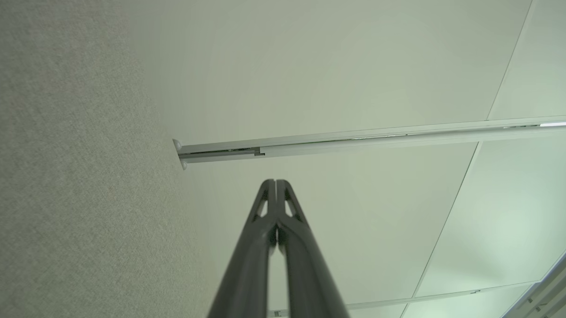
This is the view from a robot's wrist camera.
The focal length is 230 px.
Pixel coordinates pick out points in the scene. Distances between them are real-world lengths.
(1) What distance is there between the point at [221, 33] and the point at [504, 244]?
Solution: About 155.4 cm.
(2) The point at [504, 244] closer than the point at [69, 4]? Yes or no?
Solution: No.
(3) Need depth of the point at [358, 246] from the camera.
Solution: About 100.6 cm.
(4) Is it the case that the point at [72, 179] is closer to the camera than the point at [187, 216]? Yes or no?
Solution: Yes.
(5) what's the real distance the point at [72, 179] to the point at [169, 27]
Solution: About 54.5 cm.
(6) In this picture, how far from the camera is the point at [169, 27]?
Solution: About 57.2 cm.
